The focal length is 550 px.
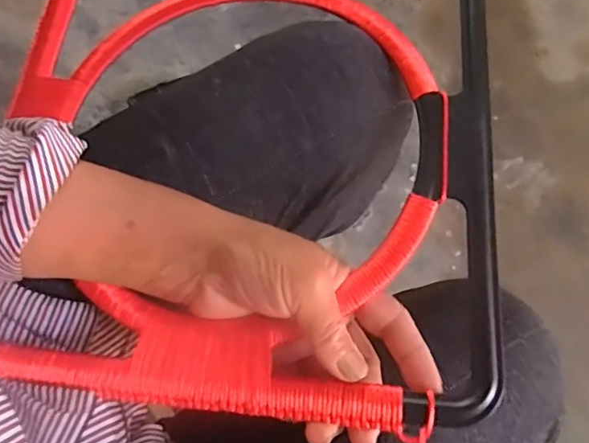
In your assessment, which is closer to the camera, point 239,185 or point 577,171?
point 239,185

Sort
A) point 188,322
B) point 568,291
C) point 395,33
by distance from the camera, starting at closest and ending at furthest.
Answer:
point 188,322 < point 395,33 < point 568,291

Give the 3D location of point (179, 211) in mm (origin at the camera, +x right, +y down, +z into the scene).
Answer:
(-67, -6, 315)

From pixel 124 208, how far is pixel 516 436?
11.51 inches

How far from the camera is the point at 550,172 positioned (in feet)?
2.600

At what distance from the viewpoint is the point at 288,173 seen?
1.180ft

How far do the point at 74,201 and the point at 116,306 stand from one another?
0.242 feet

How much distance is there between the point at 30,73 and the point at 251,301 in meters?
0.241

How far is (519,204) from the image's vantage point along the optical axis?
2.537 feet

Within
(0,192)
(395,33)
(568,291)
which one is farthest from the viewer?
(568,291)

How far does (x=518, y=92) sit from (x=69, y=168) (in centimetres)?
71.5

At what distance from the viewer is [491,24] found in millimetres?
841

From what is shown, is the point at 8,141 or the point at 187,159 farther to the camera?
the point at 187,159

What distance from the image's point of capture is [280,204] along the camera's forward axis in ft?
1.222

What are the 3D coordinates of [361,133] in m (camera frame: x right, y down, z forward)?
(0.044, -0.059, 0.362)

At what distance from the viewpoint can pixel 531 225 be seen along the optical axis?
769 mm

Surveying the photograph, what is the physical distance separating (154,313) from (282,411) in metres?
0.092

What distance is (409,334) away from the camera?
0.322 m

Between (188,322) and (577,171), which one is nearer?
(188,322)

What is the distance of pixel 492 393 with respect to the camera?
11.91 inches

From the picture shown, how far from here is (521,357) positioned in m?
0.394

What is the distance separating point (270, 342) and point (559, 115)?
69.3 cm

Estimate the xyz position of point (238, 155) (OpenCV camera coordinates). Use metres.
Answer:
(-0.037, -0.043, 0.352)
